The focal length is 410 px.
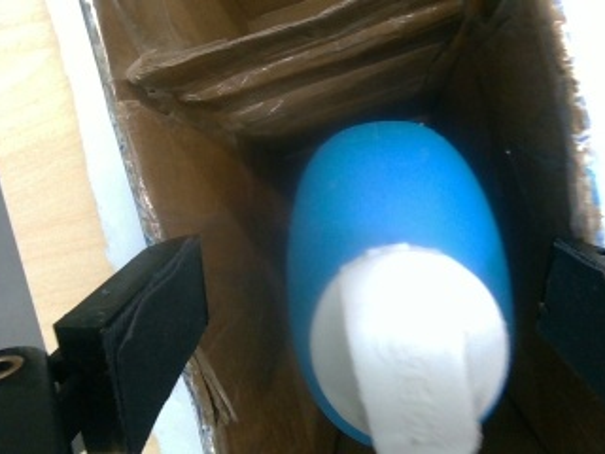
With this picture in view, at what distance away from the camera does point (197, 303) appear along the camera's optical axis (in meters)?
0.091

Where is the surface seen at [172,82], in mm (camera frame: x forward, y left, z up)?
(118, 36, 41)

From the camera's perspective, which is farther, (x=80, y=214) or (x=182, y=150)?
(x=80, y=214)

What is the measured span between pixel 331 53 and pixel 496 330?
98 mm

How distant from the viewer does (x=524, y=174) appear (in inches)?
4.28

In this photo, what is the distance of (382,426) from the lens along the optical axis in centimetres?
6.0

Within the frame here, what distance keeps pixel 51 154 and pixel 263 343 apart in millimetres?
264

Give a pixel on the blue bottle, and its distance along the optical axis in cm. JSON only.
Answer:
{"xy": [397, 284], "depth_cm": 6.5}

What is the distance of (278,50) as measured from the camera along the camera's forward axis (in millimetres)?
118

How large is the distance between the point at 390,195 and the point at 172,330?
0.160 feet

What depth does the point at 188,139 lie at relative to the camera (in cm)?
13.2

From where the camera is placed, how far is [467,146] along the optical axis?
0.155m

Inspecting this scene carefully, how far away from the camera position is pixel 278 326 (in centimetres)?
16.1

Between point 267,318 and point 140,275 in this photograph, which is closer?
point 140,275

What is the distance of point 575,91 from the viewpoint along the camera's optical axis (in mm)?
82

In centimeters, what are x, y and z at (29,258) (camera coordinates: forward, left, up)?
(32.8, 20.8, -2.4)

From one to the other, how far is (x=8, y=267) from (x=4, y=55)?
0.966 metres

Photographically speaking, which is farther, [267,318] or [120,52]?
[267,318]
